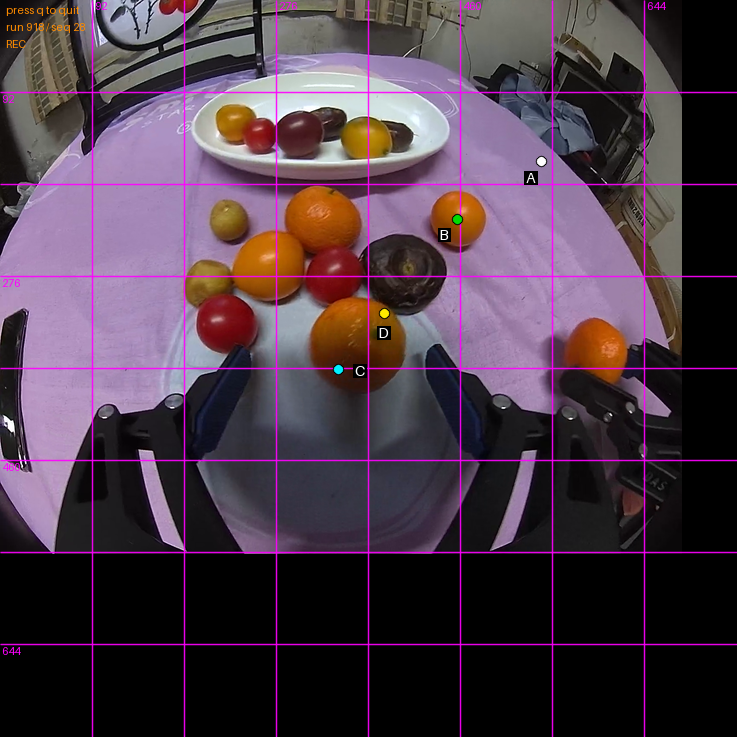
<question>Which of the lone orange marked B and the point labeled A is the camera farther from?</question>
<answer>point labeled A</answer>
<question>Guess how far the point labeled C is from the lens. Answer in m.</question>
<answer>0.102</answer>
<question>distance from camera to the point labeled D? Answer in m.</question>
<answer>0.110</answer>
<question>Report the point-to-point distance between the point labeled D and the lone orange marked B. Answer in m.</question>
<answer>0.085</answer>
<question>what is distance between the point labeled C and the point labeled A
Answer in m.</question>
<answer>0.386</answer>
